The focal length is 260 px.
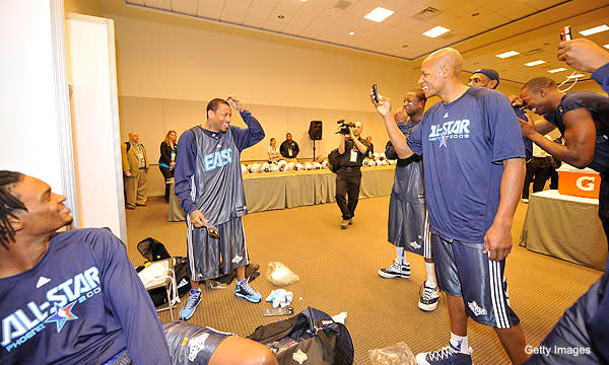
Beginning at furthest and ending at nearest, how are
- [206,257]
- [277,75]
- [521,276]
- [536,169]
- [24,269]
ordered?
[277,75] → [536,169] → [521,276] → [206,257] → [24,269]

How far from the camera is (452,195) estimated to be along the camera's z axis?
4.32ft

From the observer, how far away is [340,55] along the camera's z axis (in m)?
9.55

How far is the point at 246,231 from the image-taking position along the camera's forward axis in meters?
4.27

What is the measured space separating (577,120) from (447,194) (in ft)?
3.09

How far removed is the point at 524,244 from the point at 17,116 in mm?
5149

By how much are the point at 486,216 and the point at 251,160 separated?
7.58 metres

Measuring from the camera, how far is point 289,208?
5.83 meters

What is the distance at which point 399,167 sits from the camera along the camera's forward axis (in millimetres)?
2553

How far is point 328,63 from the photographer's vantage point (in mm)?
9367

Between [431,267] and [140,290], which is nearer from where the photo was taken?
[140,290]

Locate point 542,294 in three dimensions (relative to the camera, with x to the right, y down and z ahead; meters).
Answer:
(2.23, 1.05, 2.44)

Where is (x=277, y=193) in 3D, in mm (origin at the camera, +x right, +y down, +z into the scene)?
(-584, 232, 5672)

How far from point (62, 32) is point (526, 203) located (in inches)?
320

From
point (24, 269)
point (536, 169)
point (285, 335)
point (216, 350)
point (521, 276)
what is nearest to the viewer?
point (24, 269)

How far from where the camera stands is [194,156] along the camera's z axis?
208 centimetres

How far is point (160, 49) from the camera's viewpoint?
6.82m

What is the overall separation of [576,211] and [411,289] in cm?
224

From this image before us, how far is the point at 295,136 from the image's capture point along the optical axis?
914 centimetres

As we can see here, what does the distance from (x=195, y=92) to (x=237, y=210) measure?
6.32 m

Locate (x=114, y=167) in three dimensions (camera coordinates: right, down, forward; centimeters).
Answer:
(-149, -12, 205)

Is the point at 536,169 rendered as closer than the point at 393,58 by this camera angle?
Yes

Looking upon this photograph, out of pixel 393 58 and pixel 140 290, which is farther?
pixel 393 58
